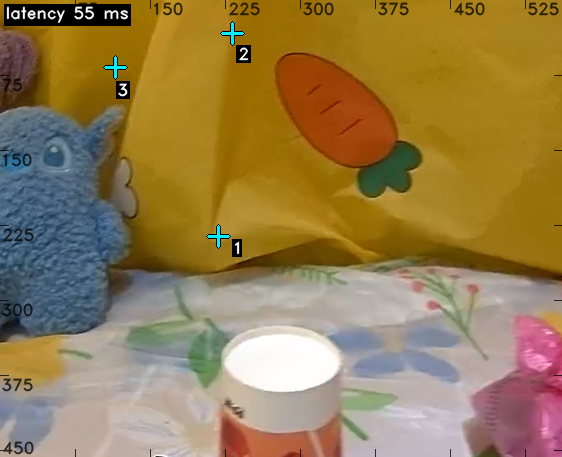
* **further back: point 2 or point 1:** point 1
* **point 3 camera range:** 426mm
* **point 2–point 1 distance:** 162mm
